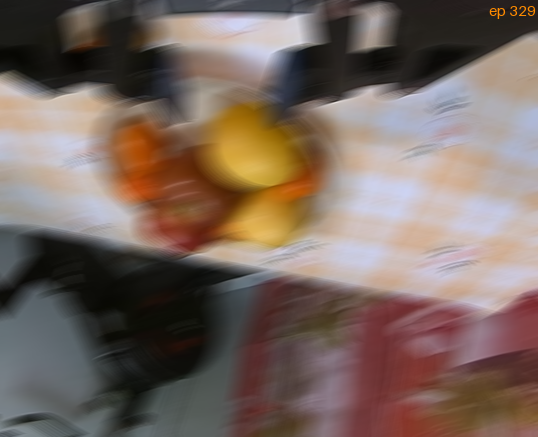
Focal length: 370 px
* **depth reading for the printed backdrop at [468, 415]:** 45 centimeters.
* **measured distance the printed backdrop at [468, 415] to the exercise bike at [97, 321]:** 113 centimeters.
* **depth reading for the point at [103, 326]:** 116 centimeters.
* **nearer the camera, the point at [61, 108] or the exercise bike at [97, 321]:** The point at [61, 108].
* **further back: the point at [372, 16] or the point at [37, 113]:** The point at [37, 113].
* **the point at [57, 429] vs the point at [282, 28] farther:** The point at [57, 429].
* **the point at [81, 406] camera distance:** 123 centimeters.
